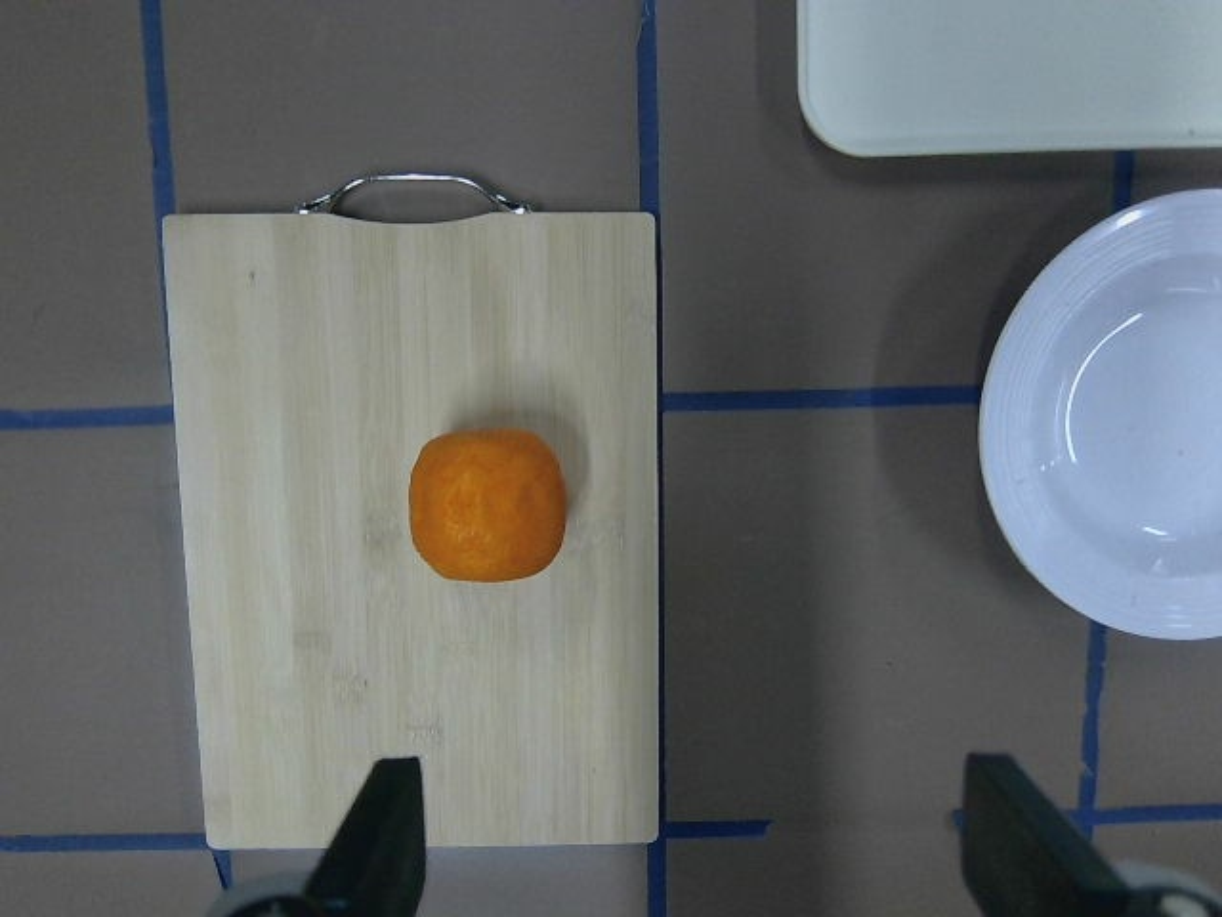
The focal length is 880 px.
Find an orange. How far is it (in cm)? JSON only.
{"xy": [485, 495], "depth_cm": 35.5}
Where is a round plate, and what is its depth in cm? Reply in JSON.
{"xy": [1100, 405], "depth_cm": 40.5}
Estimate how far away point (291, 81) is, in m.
0.385
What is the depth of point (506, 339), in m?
0.393
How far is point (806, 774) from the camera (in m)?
0.453
